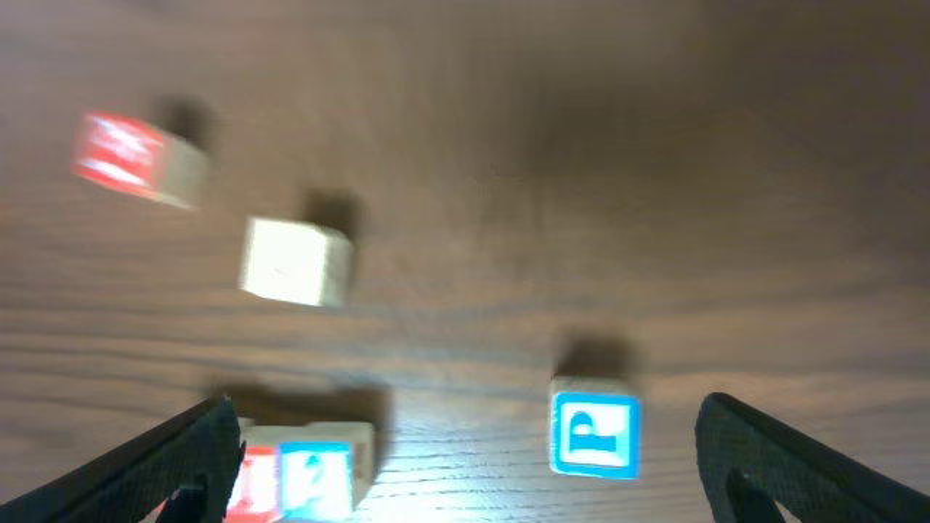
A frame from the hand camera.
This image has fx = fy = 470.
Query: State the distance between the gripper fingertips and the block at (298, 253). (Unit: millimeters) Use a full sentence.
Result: The Euclidean distance from the gripper fingertips to the block at (298, 253) is 132 mm.
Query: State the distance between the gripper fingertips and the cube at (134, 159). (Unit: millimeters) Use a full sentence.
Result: The Euclidean distance from the gripper fingertips to the cube at (134, 159) is 209 mm.
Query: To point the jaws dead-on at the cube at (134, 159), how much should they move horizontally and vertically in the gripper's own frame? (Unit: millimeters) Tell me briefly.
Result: Shift 152 mm to the left and 24 mm up.
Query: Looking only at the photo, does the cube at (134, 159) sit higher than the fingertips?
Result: Yes.
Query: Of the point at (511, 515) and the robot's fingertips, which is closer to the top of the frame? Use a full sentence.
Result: The robot's fingertips are closer to the top edge than the point at (511, 515).
